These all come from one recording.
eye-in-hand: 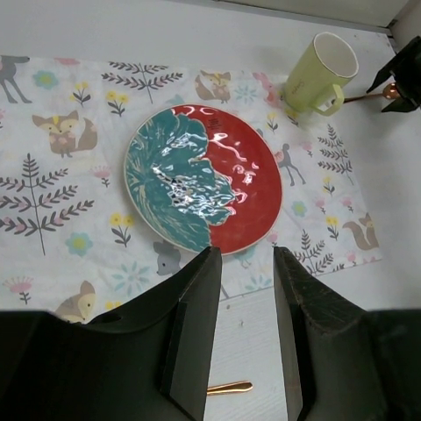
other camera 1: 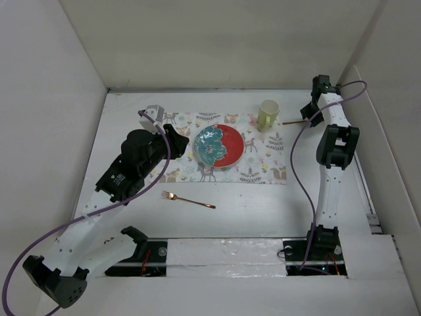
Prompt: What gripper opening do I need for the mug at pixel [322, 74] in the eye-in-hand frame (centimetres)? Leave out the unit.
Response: 8.5

